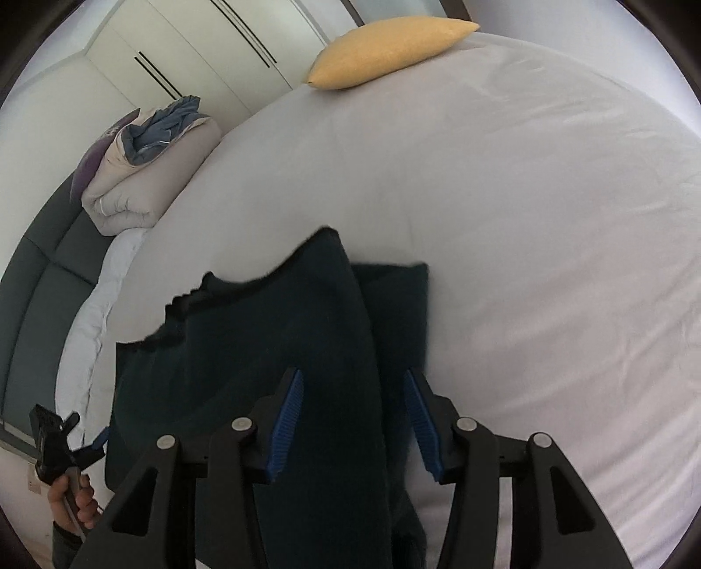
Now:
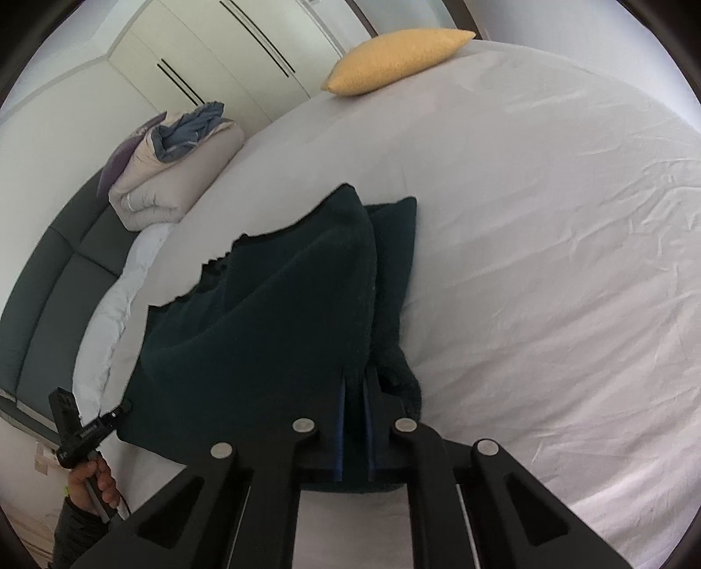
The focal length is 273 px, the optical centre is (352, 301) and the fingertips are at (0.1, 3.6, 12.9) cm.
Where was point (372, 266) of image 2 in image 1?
[373, 384]
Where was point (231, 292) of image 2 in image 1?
[195, 368]
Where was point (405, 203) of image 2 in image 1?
[413, 273]
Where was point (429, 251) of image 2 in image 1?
[448, 352]
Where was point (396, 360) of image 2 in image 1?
[403, 512]
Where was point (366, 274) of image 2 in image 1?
[365, 399]
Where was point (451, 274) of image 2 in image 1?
[475, 400]
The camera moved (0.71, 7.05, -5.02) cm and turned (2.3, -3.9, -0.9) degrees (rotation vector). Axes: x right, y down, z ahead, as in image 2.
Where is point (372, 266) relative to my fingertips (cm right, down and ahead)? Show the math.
Same point in image 1: (373, 384)
Lens distortion: small
Without the rotation = (373, 384) rotated by (-2.3, 3.9, 0.9) degrees = (391, 397)
Parallax in y = 397 - 266 = 131 px
Pixels from centre = 397 - 301 = 96 px
Depth = (focal length * move down - pixels from centre * move ahead) / parallax = (273 * 7.05 - 96 * (-5.02)) / 131 = (1924.65 - (-481.92)) / 131 = 2406.57 / 131 = 18.4 cm
Right of the camera = (x - centre x) * depth / focal length = (372 - 352) * 18.4 / 273 = 1.3 cm
Down from the camera = (y - centre y) * depth / focal length = (266 - 301) * 18.4 / 273 = -2.4 cm
Offset = (right, down, depth) - fingertips = (1.3, -2.4, 18.4) - (0.1, 3.6, 12.9) = (1.2, -6.0, 5.5) cm
Between the fingers? no
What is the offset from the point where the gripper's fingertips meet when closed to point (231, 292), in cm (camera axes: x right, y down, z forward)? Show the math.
Same point in image 1: (195, 368)
Lens distortion: too large to triangulate
Depth by eye ≈ 24.2 cm
Right of the camera ≈ -11.6 cm
Down from the camera ≈ -0.9 cm
Offset = (right, down, depth) - fingertips = (-11.6, -0.9, 24.2) - (0.1, 3.6, 12.9) = (-11.7, -4.5, 11.3) cm
Between the fingers? no
